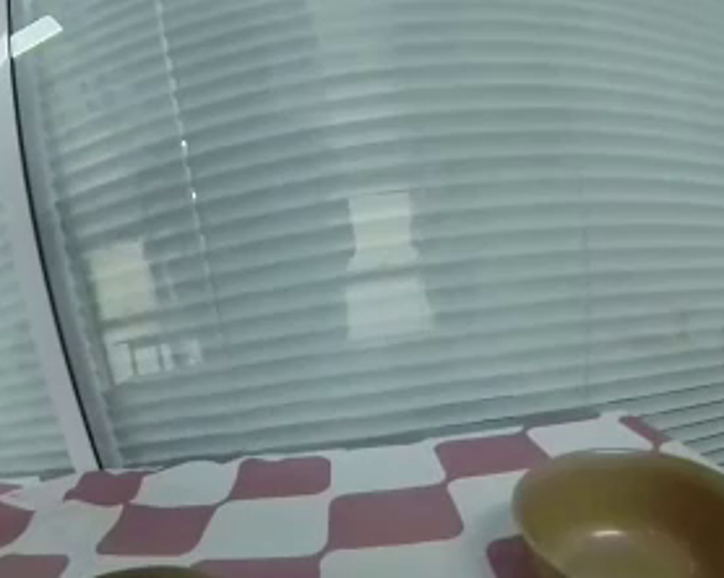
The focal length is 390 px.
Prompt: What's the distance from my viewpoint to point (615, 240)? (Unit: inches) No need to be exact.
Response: roughly 15 in

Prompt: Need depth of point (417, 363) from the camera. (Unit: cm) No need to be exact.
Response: roughly 37 cm

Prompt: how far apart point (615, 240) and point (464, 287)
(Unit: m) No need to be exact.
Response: roughly 0.16 m

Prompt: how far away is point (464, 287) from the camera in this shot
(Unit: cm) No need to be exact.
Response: roughly 37 cm

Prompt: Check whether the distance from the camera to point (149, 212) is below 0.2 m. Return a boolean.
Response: false

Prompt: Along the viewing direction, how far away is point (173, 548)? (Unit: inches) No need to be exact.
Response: roughly 8 in

